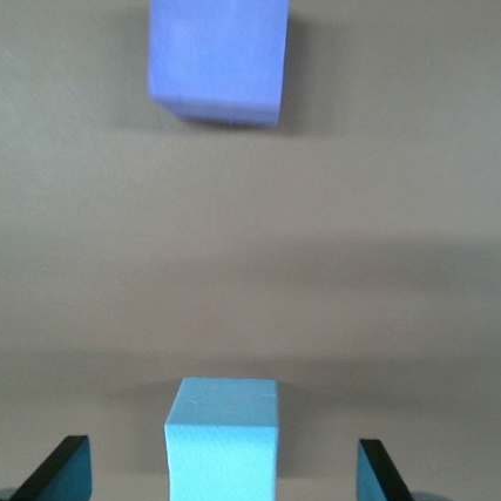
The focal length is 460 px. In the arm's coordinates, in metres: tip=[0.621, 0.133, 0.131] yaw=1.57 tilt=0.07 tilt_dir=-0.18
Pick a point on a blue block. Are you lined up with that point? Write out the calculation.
Blue block: at (221, 427)
Spot straight below the gripper: (242, 338)
Offset right in the image: about -0.009 m
Offset up in the image: about -0.028 m
Image right, in the arm's axes = (cos(yaw), sin(yaw)) = (cos(1.57), sin(1.57)) = (0.001, 1.000)
Image up, in the arm's axes = (-sin(yaw), cos(yaw)) = (-1.000, 0.001)
Move = offset right * image right + offset up * image up = -0.009 * (0.001, 1.000) + (-0.028) * (-1.000, 0.001) = (0.028, -0.009) m
Target = tip + move = (0.621, 0.133) + (0.028, -0.009) = (0.649, 0.124) m
Length of the move = sqrt(0.028^2 + (-0.009)^2) = 0.029 m
Lined up (within 0.02 m)? 0.029 >= 0.02, so no
